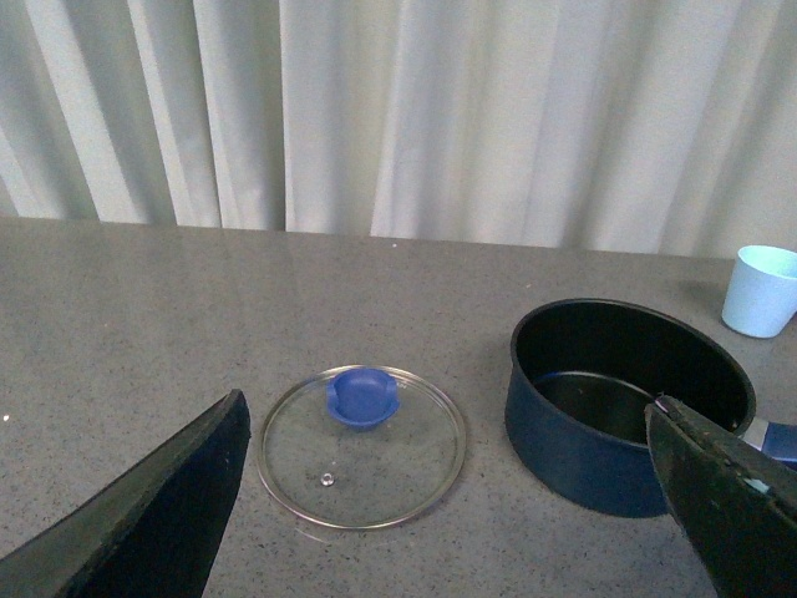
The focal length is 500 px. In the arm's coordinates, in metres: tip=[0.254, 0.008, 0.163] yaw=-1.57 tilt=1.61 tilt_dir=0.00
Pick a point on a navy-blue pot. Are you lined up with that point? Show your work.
Navy-blue pot: pixel (629, 399)
Spot straight below the gripper: below the picture
Error right in the picture ≈ 0.210 m
Error up in the picture ≈ 0.277 m
Picture right, in the arm's axes = (cos(yaw), sin(yaw)) = (cos(-1.57), sin(-1.57)) = (0.001, -1.000)
Picture up, in the arm's axes = (-sin(yaw), cos(yaw)) = (1.000, 0.001)
Move = error right · picture right + error up · picture up = 0.210 · (0.001, -1.000) + 0.277 · (1.000, 0.001) = (0.277, -0.210) m
Target = tip + move = (0.254, 0.008) + (0.277, -0.210) = (0.531, -0.202) m
Length of the move = √(0.277² + (-0.210)²) = 0.348 m
Lined up (within 0.02 m)? 0.348 ≥ 0.02, so no
